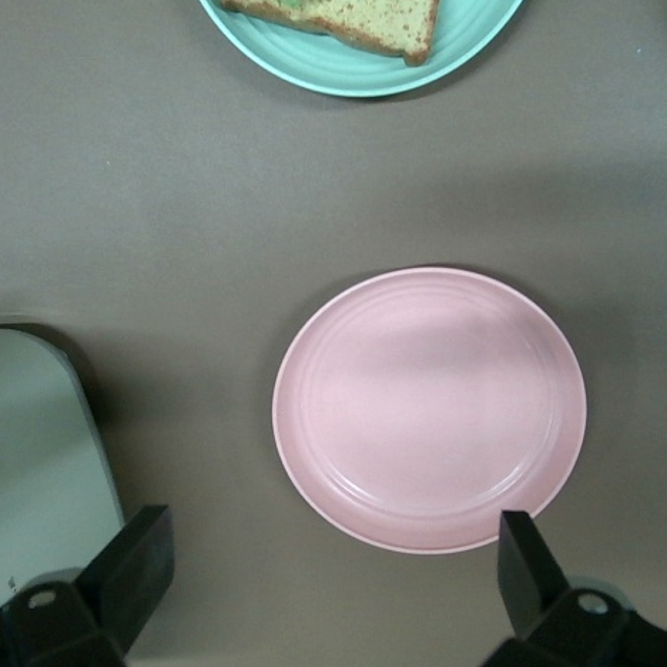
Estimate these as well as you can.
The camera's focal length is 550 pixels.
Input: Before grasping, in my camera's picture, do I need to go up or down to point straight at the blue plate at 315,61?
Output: up
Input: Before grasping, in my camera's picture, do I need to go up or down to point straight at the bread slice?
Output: up
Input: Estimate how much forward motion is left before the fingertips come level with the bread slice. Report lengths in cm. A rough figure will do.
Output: approx. 14 centimeters
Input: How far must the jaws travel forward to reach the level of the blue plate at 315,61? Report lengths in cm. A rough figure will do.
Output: approx. 17 centimeters
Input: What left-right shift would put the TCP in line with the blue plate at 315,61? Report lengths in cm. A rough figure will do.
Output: left: 2 centimeters
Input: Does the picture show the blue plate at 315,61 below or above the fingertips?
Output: above
